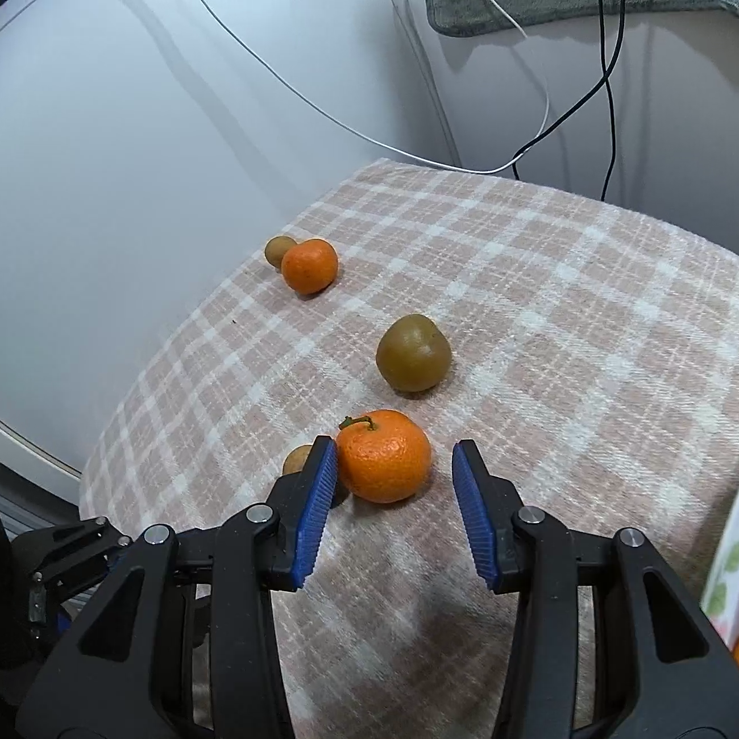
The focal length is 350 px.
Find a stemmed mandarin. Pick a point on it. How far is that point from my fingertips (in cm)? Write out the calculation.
Where the fingertips would meet: pixel (395, 455), depth: about 12.9 cm
Stemmed mandarin: pixel (385, 456), depth: about 11.7 cm
Forward = object depth - fingertip depth = 11.7 - 12.9 = -1.2 cm
Right of the fingertips: about -0.4 cm
Down from the fingertips: about -0.3 cm
Total distance = sqrt(forward^2 + right^2 + down^2) = sqrt((-1.2)^2 + (-0.4)^2 + (-0.3)^2) = 1.3 cm
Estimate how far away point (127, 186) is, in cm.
19.9
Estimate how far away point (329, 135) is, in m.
0.304
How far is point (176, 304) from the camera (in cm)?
27.6
